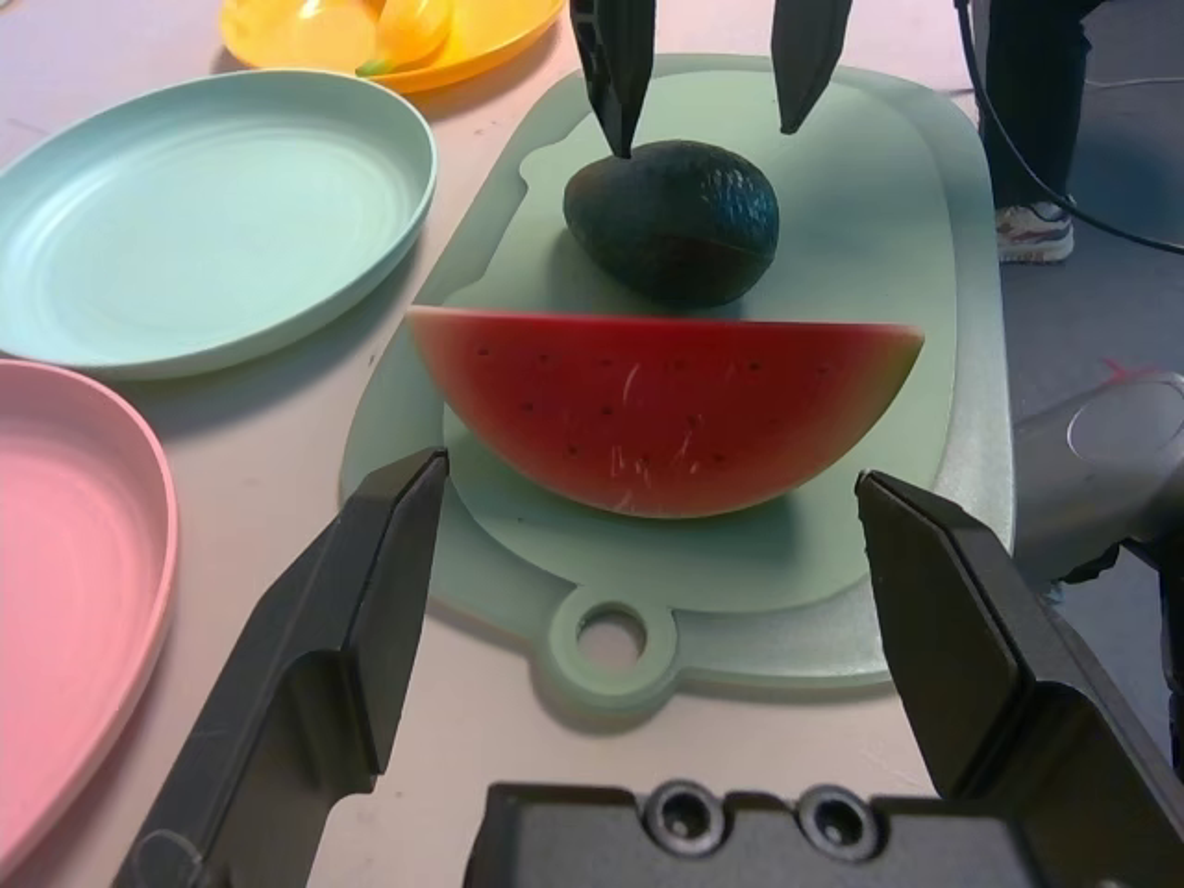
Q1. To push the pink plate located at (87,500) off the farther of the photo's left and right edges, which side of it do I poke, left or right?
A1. Left.

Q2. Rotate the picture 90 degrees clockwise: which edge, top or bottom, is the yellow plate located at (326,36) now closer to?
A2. Top.

